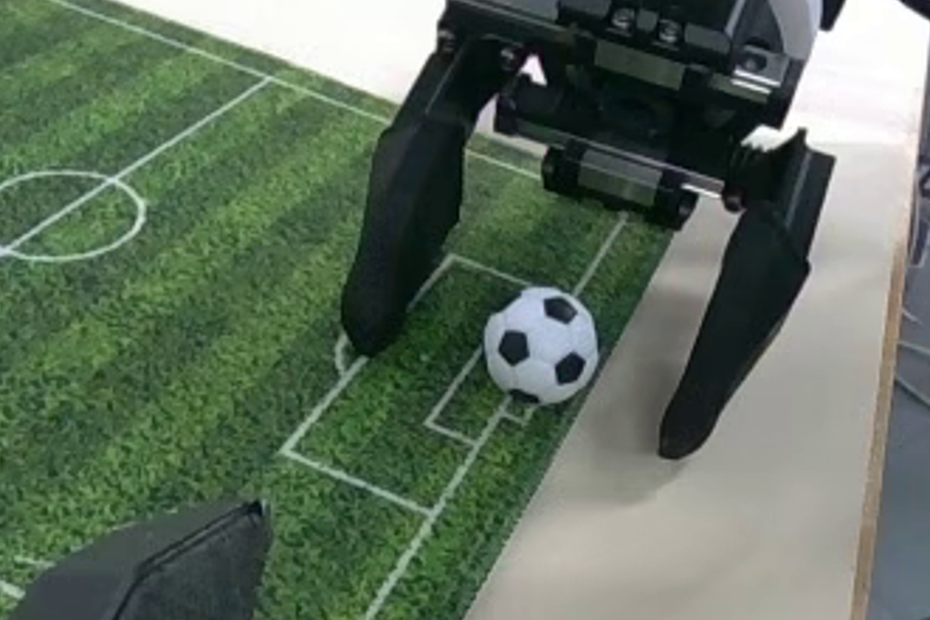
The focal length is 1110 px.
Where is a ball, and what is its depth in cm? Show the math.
Position in the image: (542, 345)
Edges: (483, 346), (598, 346)
Size in the image = 598 - 483 = 115 px
Actual size: about 2.2 cm
Distance = focal length * actual size / size in the image = 1110 * 2.2 / 115 = 21.2 cm
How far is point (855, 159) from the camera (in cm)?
34.4
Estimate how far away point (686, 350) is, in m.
0.249
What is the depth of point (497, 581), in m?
0.186
